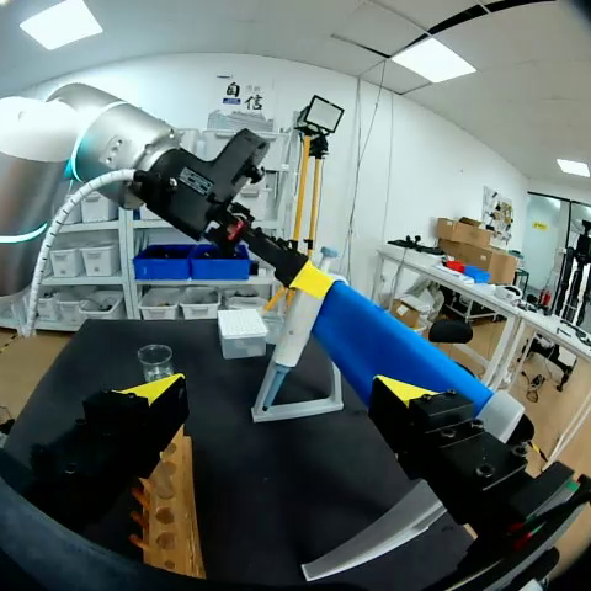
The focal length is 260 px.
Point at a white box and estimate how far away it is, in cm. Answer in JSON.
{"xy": [243, 330], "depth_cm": 58.2}
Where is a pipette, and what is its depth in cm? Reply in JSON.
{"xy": [286, 350], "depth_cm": 29.5}
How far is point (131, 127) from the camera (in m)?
0.174
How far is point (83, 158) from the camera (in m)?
0.171
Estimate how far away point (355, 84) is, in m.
2.051
